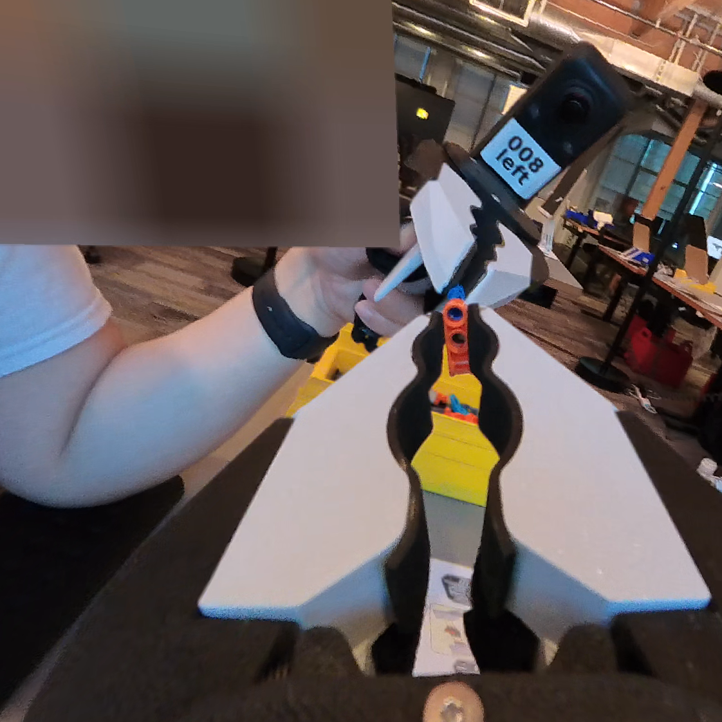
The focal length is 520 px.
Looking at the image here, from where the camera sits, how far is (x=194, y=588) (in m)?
0.07

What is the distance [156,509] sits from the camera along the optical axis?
0.45 m

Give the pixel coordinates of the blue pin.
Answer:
[452,293]

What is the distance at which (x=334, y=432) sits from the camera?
0.307 ft

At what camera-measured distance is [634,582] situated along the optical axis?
60mm

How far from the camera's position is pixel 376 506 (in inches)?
3.07

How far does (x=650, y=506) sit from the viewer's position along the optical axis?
6.9 cm

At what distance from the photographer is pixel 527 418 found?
8.9cm

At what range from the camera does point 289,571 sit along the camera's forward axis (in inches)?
2.81
